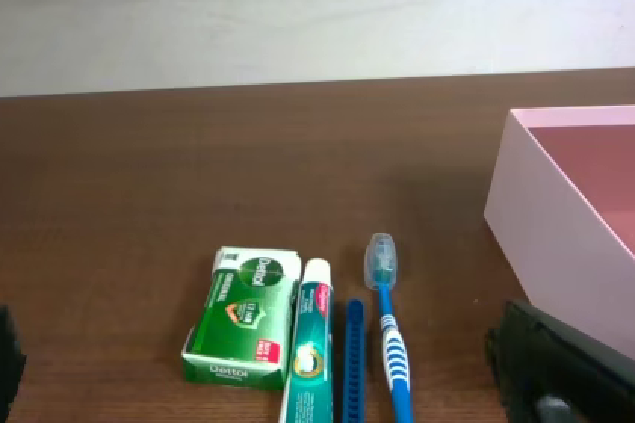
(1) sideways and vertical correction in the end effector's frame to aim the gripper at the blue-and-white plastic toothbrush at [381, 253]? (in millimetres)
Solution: Go 81mm right and 129mm down.
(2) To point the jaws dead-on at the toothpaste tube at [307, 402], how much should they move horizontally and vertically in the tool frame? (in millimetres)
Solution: The gripper should go 25mm right and 149mm down.
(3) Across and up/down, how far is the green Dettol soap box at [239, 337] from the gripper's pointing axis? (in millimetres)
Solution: It's 10mm left and 134mm down.
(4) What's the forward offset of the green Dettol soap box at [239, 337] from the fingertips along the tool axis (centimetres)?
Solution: That'd be 12.5cm.
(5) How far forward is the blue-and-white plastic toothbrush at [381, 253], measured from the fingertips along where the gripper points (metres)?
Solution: Looks like 0.193m.
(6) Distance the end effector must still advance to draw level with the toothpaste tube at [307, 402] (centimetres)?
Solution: 9.6cm forward.
